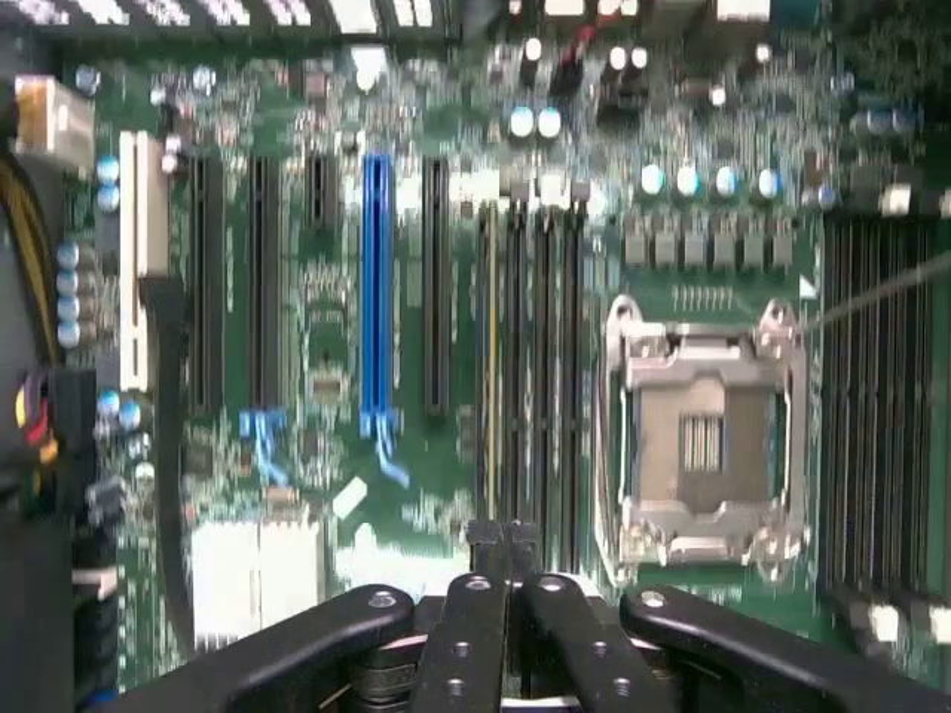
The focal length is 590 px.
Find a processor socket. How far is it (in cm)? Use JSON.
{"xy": [702, 419], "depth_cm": 21.0}
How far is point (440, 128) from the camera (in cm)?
21.1
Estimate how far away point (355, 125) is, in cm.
21.1
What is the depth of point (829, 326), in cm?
21.1
